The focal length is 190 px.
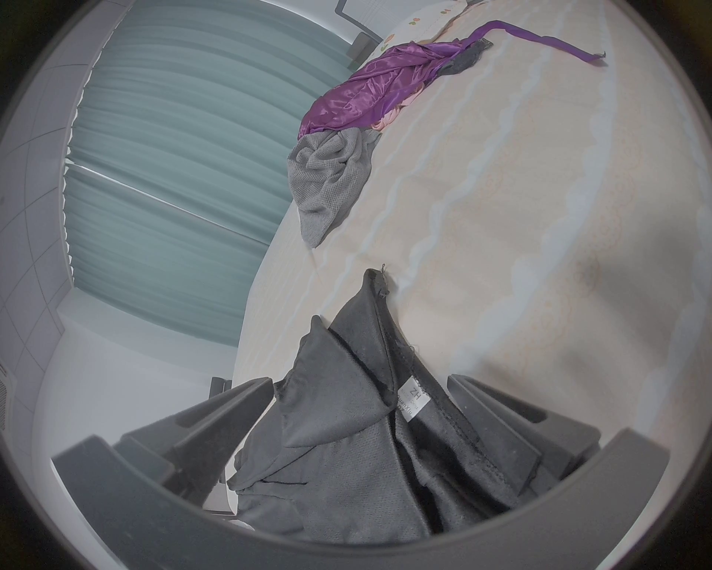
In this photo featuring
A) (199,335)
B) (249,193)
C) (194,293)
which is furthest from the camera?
(199,335)

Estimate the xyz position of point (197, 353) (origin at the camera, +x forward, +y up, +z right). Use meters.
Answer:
(1.890, -0.850, -1.959)

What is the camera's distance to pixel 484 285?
9.3 centimetres

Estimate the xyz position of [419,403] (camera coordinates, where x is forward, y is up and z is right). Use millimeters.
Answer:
(97, -69, 37)

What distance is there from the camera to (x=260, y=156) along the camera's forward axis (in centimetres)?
114.9

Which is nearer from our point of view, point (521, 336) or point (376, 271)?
point (521, 336)

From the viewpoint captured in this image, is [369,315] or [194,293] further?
[194,293]

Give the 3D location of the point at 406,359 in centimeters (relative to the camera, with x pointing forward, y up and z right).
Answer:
(11.7, -4.8, 3.3)

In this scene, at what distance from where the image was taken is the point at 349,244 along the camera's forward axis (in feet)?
0.776

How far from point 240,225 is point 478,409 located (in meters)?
1.771

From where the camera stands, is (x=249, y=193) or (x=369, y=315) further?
(x=249, y=193)

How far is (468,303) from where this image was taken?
98 mm

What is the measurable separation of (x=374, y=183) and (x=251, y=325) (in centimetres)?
69.3

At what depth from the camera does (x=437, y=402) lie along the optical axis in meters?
0.091

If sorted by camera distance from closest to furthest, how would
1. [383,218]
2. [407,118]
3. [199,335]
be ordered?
1. [383,218]
2. [407,118]
3. [199,335]

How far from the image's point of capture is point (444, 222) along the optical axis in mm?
128

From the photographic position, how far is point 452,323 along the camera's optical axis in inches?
4.07

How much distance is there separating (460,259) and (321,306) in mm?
176

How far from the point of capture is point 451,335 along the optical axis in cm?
10.1

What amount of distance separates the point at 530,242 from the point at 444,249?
5.5 cm

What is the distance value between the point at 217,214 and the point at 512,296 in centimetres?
180.3

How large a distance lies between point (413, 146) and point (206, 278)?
2102 millimetres

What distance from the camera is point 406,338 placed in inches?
4.99
